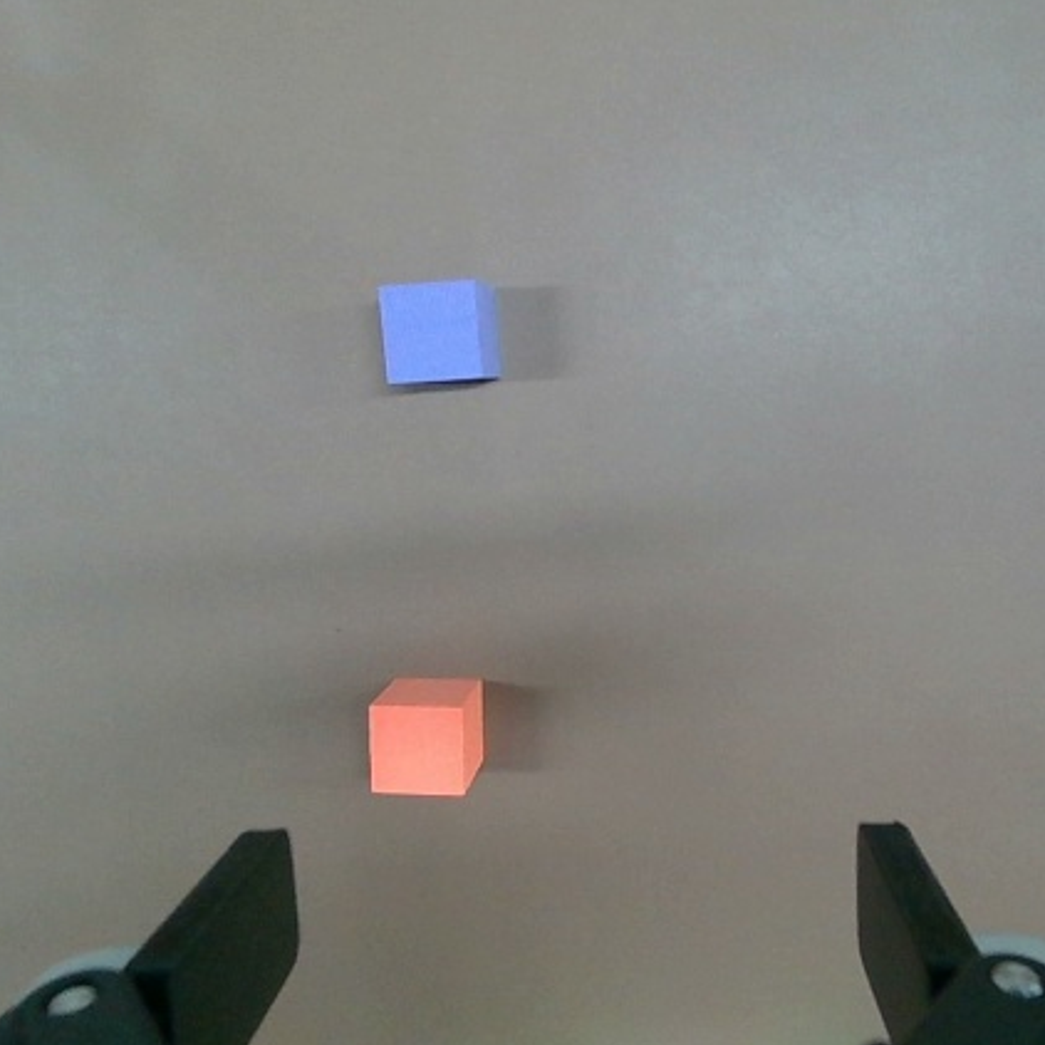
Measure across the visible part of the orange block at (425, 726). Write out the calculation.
Real size ≈ 7.7 cm
Edge pixels: (425, 679), (425, 796)
Apparent size = 796 - 679 = 117 px
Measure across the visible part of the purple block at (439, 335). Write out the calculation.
Real size ≈ 6.1 cm
Edge pixels: (437, 283), (442, 385)
Apparent size = √((442 - 437)² + (385 - 283)²) = 102 px
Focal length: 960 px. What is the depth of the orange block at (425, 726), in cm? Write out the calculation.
Depth = focal length · real size / apparent size = 960 · 7.7 / 117 = 63.2 cm
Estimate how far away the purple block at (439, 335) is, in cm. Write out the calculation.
Depth = focal length · real size / apparent size = 960 · 6.1 / 102 = 57.4 cm
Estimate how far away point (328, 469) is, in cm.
65.9
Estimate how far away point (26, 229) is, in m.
0.645
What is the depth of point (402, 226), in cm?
63.2
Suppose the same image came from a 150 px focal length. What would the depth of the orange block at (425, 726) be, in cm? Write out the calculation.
Depth = focal length · real size / apparent size = 150 · 7.7 / 117 = 9.9 cm
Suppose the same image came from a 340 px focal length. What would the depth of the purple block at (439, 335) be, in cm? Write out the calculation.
Depth = focal length · real size / apparent size = 340 · 6.1 / 102 = 20.3 cm
